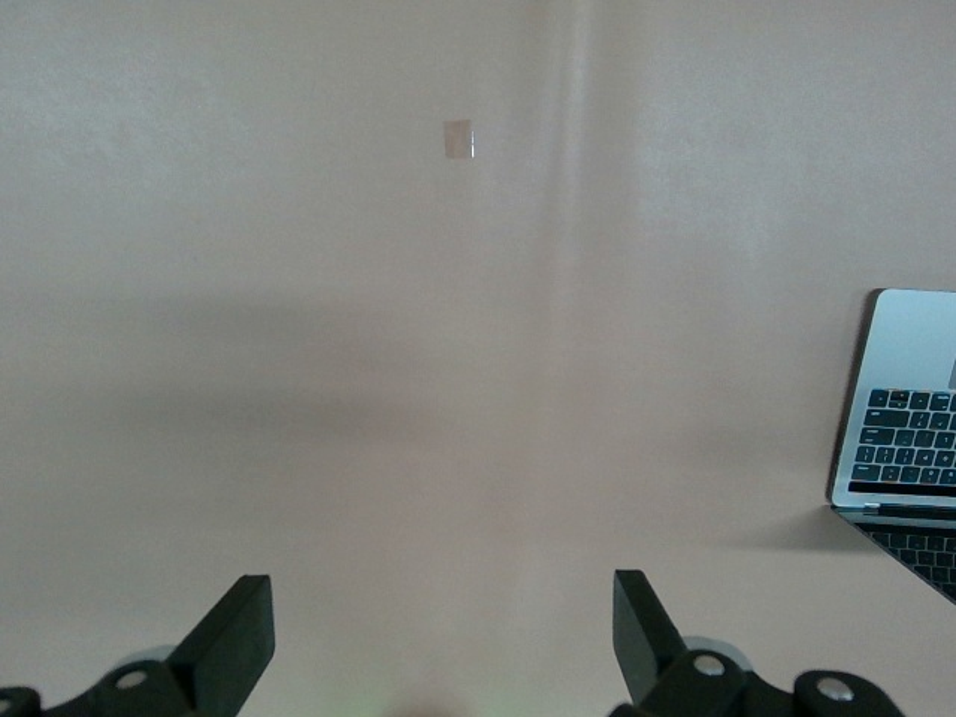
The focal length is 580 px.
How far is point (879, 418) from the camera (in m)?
0.54
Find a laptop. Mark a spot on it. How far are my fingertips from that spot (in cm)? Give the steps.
Where the fingertips would meet: at (446, 583), depth ≈ 16.4 cm
Laptop: at (894, 462), depth ≈ 54.8 cm
Ahead = object depth - fingertip depth = 54.8 - 16.4 = 38.4 cm
Right of the fingertips ≈ 40.3 cm
Down from the fingertips ≈ 3.1 cm
Total distance = sqrt(ahead^2 + right^2 + down^2) = sqrt(38.4^2 + 40.3^2 + 3.1^2) = 55.8 cm
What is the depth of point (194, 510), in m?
0.56
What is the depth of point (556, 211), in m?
0.49
